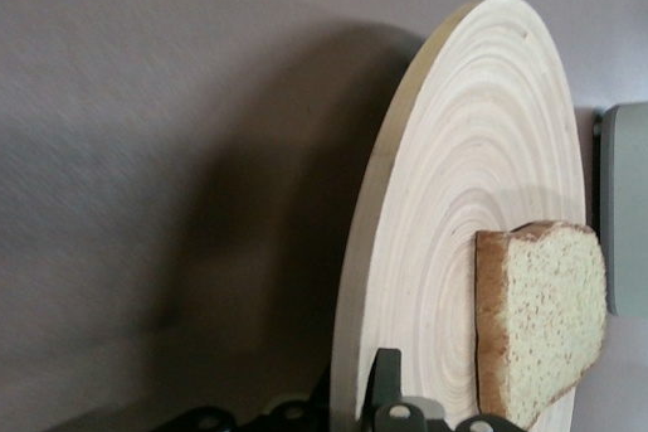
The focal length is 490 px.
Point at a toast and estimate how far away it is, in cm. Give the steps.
Location: (547, 319)
Opposite edges: (541, 222), (541, 413)
Apparent size = 413 - 222 = 191 px
Real size ≈ 11.2 cm
Distance from the camera = focal length × real size / apparent size = 490 × 11.2 / 191 = 28.7 cm
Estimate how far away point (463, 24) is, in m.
0.184
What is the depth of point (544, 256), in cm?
28.1
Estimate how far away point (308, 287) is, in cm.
18.4
